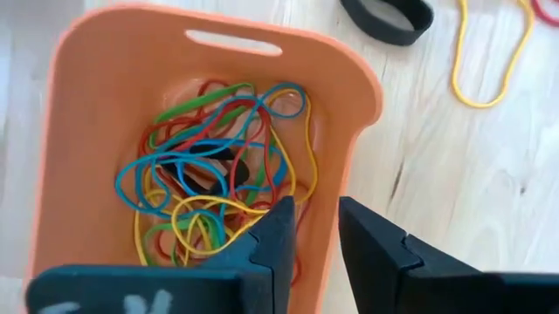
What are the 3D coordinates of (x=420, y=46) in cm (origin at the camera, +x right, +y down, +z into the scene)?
(9.4, -7.7, 19.0)

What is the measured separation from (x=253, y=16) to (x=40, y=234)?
173mm

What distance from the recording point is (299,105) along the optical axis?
193 mm

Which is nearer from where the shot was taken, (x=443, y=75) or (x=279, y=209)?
(x=279, y=209)

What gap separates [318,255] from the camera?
0.556 ft

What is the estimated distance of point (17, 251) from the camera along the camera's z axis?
209mm

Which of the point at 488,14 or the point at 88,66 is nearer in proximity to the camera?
the point at 88,66

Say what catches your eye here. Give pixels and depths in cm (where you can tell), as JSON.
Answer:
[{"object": "yellow band", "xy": [489, 61]}, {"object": "bin", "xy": [88, 131], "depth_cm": 14.3}, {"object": "black band", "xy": [384, 18]}]

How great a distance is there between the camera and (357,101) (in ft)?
0.440

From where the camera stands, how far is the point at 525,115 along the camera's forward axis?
191mm

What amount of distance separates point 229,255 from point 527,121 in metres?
0.226

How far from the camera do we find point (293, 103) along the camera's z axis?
193mm

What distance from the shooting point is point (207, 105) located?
0.195m

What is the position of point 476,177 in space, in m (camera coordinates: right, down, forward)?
(0.135, 0.012, 0.195)

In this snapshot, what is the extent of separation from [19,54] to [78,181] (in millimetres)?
131

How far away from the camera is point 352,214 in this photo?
87mm

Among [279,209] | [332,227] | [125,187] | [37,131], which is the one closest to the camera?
[279,209]

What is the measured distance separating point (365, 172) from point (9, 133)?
0.846 ft
